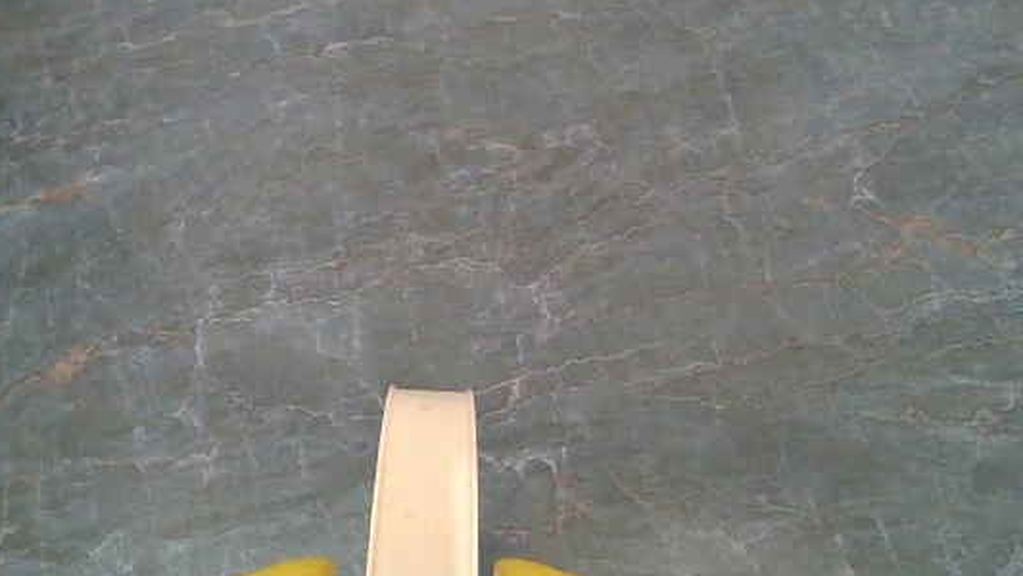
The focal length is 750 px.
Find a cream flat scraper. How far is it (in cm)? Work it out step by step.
Pixel: (427, 494)
Endpoints: (372, 511), (476, 520)
Span in pixels = √((476 - 372)² + (520 - 511)²) = 104 px
Physical span ≈ 2.4 cm
Depth = focal length · physical span / span in pixels = 750 · 2.4 / 104 = 17.3 cm
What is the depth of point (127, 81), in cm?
41.0
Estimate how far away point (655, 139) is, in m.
0.34
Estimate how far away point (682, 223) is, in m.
0.32
